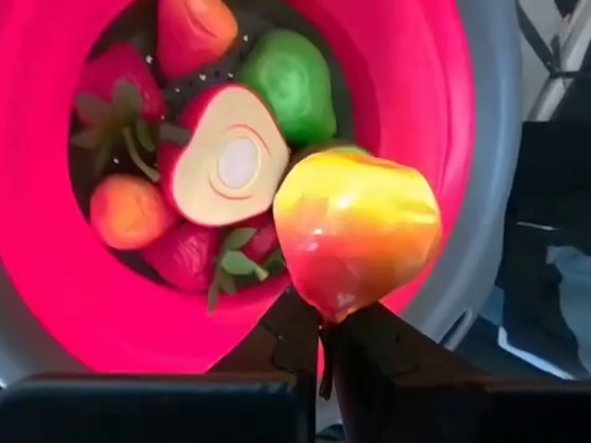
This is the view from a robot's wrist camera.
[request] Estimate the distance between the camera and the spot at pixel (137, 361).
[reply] The depth is 13.8 centimetres.
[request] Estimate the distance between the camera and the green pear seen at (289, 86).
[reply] The depth is 17.3 centimetres.
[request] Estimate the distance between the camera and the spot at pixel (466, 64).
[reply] The depth is 16.3 centimetres.
